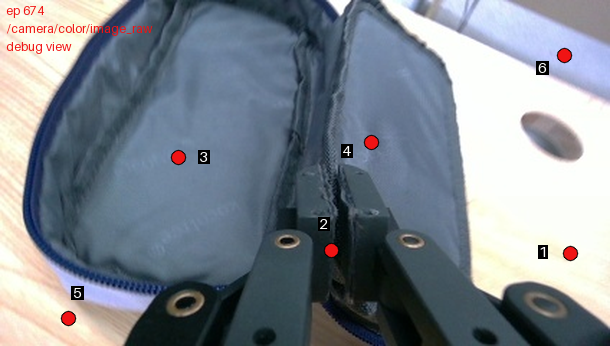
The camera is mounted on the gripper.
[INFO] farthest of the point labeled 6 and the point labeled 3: point labeled 6
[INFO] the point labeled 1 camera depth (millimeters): 184
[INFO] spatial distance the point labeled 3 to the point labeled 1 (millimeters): 233
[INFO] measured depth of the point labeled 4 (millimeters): 177
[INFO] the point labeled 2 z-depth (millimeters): 79
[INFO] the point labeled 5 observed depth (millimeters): 123
